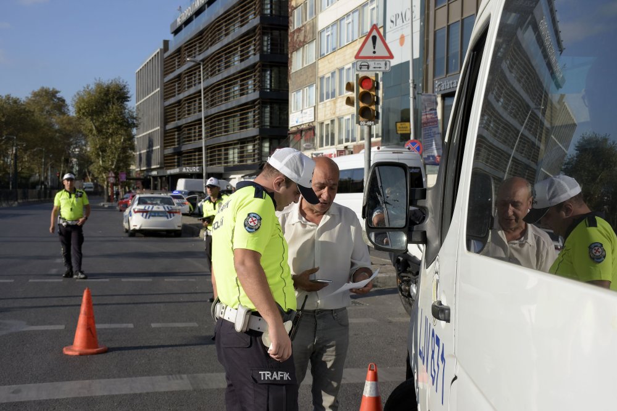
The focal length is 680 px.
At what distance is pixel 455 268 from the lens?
2189 millimetres

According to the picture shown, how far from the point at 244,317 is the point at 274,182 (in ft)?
2.14

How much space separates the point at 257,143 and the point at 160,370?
52.0 m

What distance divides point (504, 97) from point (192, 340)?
238 inches

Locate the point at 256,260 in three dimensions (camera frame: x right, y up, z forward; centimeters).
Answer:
(-23, -25, 298)

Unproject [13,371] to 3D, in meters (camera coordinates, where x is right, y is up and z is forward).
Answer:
(-2.59, -1.47, 5.95)

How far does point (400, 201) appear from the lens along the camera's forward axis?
8.91 feet

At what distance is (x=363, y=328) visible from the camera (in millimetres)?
8453

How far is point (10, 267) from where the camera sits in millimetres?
13719

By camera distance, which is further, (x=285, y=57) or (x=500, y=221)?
(x=285, y=57)

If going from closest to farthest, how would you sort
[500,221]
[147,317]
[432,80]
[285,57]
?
[500,221], [147,317], [432,80], [285,57]

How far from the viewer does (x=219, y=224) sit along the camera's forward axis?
10.5 feet

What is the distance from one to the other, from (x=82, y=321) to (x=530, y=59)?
5874 mm

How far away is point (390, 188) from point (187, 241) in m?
20.9

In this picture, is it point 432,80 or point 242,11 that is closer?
point 432,80

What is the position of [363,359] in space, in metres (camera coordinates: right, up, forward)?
(0.56, -1.55, 6.80)

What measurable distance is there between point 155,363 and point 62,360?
2.89 ft

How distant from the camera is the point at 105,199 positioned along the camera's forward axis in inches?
3088

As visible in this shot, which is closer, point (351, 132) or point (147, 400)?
point (147, 400)

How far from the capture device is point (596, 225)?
137 centimetres

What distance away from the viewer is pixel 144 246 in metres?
20.3

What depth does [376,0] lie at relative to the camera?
35.3m

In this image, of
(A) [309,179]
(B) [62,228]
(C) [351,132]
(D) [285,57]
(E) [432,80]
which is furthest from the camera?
(D) [285,57]
